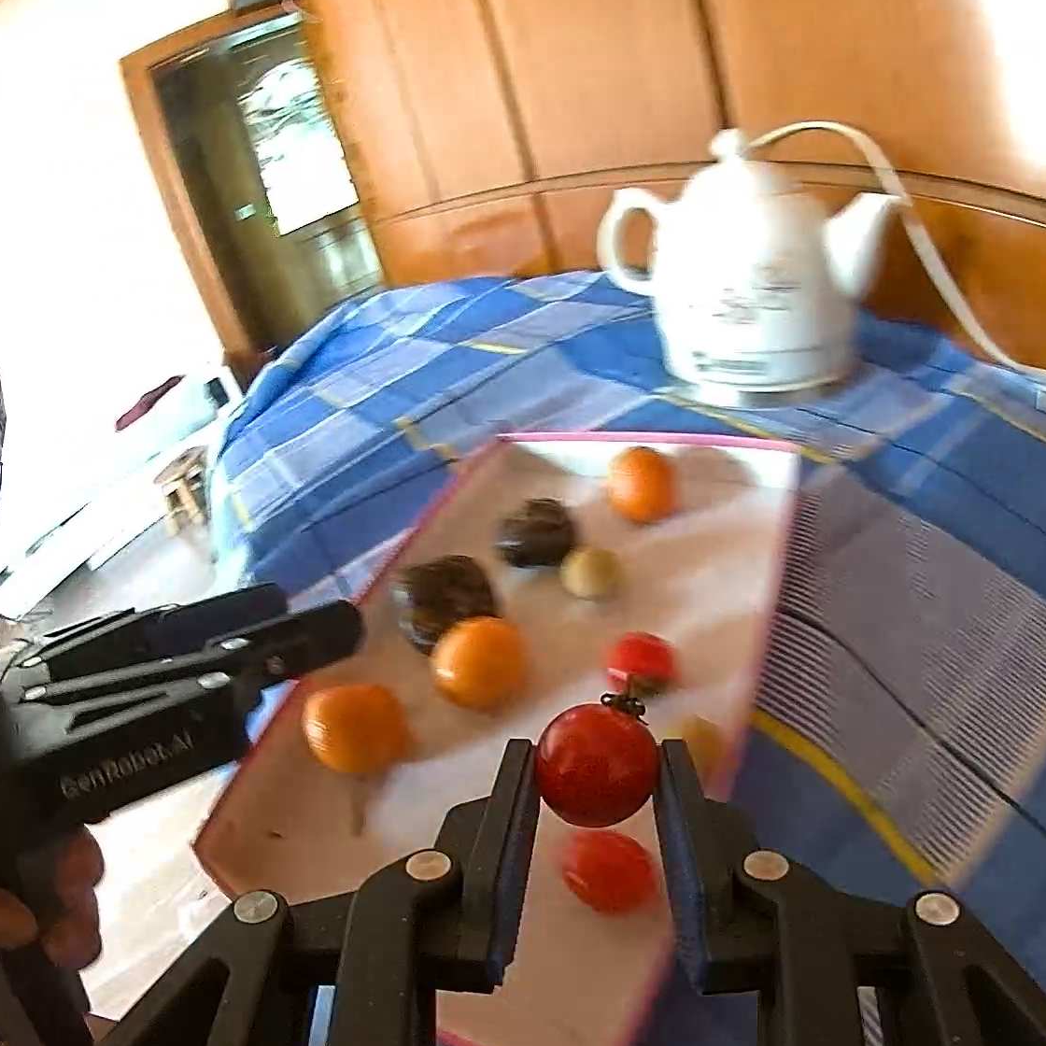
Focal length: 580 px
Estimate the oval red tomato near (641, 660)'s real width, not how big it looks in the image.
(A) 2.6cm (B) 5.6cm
A
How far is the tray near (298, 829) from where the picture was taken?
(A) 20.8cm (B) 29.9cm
A
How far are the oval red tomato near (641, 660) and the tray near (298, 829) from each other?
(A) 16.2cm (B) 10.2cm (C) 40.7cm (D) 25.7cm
A
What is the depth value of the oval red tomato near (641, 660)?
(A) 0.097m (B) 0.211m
B
